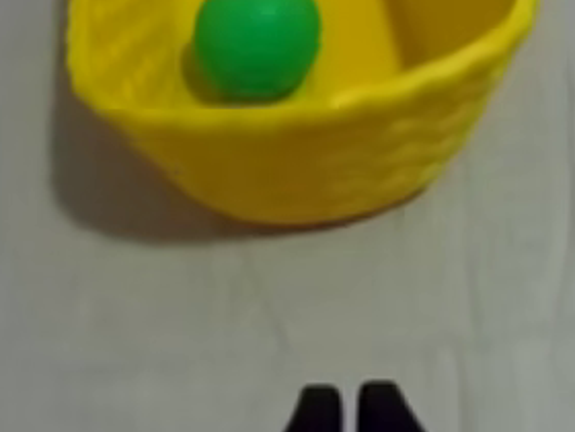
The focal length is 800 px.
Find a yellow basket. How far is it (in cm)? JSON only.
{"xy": [327, 155], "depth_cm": 30.9}
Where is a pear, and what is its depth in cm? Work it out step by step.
Location: (259, 33)
Edges: (194, 32), (319, 32)
Size in pixels = 319 - 194 = 125 px
True size ≈ 6.3 cm
Depth = focal length · true size / size in pixels = 800 · 6.3 / 125 = 40.3 cm
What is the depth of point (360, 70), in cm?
42.9
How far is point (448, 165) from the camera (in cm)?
40.1
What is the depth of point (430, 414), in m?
0.340
